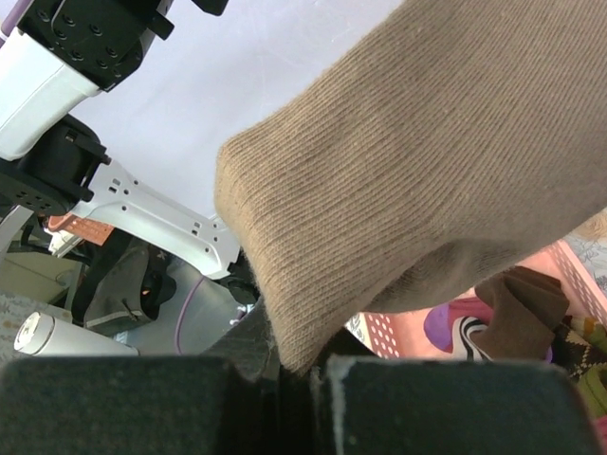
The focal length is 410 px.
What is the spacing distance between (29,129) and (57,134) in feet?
0.22

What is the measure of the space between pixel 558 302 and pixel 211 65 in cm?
59.4

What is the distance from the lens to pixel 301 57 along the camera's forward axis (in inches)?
27.38

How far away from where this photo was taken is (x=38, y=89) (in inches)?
11.26

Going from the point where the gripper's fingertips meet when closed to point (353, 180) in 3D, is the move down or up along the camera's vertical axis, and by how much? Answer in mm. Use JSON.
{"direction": "up", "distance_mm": 29}

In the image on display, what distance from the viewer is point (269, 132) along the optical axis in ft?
0.28

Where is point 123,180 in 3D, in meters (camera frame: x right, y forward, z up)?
(-0.198, 0.447, 0.052)

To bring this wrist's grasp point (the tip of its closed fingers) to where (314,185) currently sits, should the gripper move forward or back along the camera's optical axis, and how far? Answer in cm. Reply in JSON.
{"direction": "back", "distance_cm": 6.6}

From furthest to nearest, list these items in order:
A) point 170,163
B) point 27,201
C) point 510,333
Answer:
point 170,163
point 27,201
point 510,333

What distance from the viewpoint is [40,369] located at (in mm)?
32

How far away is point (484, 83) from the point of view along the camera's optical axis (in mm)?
84

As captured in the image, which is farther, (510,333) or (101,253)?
(101,253)

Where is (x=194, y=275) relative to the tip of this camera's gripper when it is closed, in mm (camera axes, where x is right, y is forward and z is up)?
(-218, 683, -78)

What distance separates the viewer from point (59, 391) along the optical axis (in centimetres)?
3.1

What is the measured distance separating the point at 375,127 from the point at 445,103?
0.050 ft

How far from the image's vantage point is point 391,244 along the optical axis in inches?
3.34

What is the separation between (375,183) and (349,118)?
1.4 centimetres

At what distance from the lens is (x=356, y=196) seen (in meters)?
0.08

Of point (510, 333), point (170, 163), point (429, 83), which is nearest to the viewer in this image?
point (429, 83)

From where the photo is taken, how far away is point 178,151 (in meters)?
0.78

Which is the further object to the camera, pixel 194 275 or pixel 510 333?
pixel 194 275

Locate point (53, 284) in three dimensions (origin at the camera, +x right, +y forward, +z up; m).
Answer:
(-1.535, 2.466, -0.352)

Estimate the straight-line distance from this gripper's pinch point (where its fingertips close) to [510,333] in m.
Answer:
0.26

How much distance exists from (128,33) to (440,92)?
20.4 cm

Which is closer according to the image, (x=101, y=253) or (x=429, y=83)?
(x=429, y=83)

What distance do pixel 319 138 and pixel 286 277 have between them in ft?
0.09

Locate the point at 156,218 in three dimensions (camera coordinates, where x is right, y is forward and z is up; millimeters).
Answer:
(-169, 467, 10)
